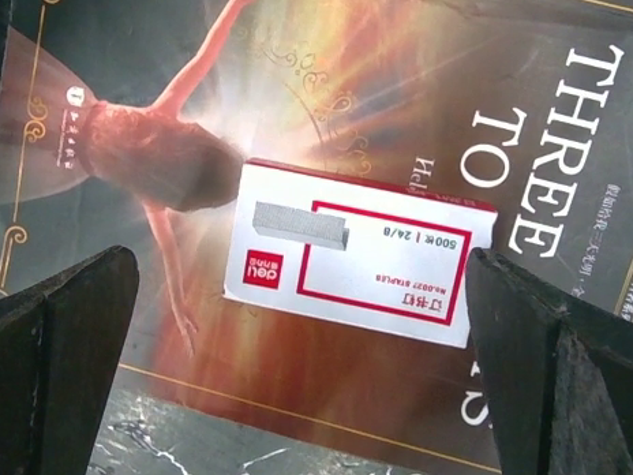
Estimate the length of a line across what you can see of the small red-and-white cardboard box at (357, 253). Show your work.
Real size ≈ 4.1 cm
Opposite edges: (344, 323), (372, 182)
Apparent size = √((372 - 344)² + (323 - 182)²) = 144 px
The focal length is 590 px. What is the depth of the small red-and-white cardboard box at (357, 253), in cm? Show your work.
Distance from the camera = focal length · real size / apparent size = 590 · 4.1 / 144 = 16.8 cm
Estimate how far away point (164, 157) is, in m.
0.170
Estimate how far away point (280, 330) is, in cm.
17.5
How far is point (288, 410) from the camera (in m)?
0.178
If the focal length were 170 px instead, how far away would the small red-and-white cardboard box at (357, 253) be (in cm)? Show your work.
Distance from the camera = focal length · real size / apparent size = 170 · 4.1 / 144 = 4.8 cm
